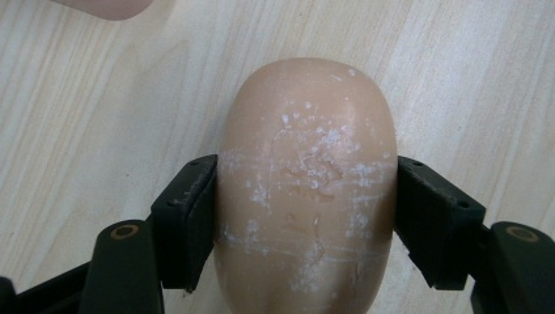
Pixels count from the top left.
> Give me the depth of pixel [492, 251].
roughly 61 mm
> Give me the depth of pixel [479, 104].
roughly 124 mm
> Give me the depth of pixel [403, 301].
roughly 125 mm
